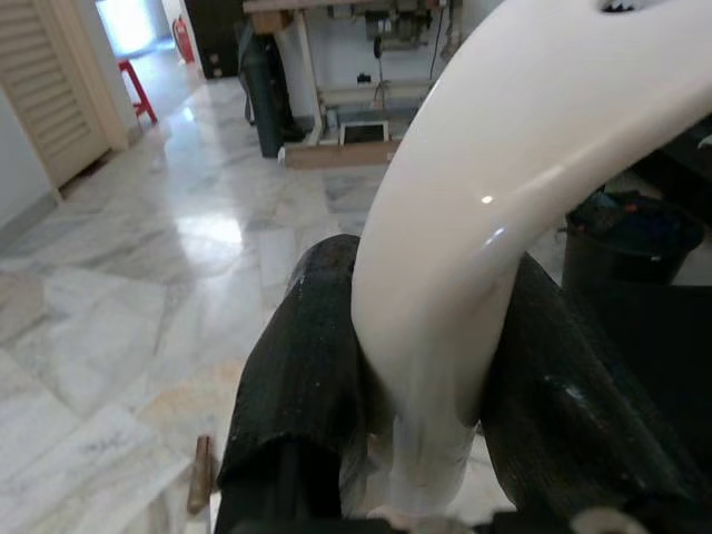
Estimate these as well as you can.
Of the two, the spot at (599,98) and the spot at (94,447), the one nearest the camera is the spot at (599,98).
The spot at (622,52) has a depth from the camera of 0.065 m.
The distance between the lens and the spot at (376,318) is 0.061 m.
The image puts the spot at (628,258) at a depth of 0.972 m.
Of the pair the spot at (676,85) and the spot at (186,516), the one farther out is the spot at (186,516).
